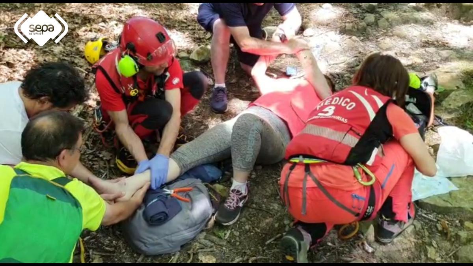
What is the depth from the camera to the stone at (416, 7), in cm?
566.4
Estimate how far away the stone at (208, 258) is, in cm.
285.7
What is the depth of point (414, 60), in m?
4.684
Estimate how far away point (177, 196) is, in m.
2.998
